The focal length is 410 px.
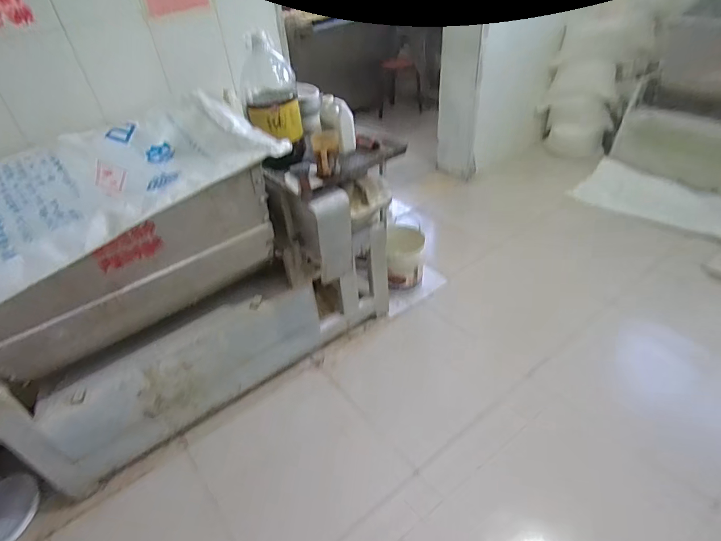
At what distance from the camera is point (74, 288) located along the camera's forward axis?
1001mm

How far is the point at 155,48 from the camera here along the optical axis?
55.79 inches

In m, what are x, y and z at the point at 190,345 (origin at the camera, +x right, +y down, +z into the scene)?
(-0.596, 0.261, 1.383)

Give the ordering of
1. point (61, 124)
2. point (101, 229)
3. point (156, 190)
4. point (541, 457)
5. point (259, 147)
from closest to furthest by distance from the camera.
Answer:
1. point (101, 229)
2. point (156, 190)
3. point (259, 147)
4. point (61, 124)
5. point (541, 457)

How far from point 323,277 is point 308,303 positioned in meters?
0.245

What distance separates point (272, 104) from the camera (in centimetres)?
129.5

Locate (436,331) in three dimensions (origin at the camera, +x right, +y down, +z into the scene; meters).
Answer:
(0.335, 0.273, 1.908)

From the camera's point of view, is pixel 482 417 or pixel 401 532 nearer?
pixel 401 532

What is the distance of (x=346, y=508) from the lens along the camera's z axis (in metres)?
1.427

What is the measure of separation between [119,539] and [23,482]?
1.457 ft

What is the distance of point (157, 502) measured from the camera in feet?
4.592

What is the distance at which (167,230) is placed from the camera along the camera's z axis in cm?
110.6

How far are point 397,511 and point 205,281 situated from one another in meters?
0.978

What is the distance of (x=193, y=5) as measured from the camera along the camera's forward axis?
1419mm

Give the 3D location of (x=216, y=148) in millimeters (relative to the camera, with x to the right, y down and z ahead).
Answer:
(-422, -354, 1162)

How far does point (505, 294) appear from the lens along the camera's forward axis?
6.591 feet

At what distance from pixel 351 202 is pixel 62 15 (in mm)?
1087

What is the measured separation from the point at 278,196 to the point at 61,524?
1.336 metres

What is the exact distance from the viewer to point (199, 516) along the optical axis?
140.6cm

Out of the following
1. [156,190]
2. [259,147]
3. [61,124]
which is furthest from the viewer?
[61,124]

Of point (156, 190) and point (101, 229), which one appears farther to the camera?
point (156, 190)

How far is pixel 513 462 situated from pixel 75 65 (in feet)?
6.689
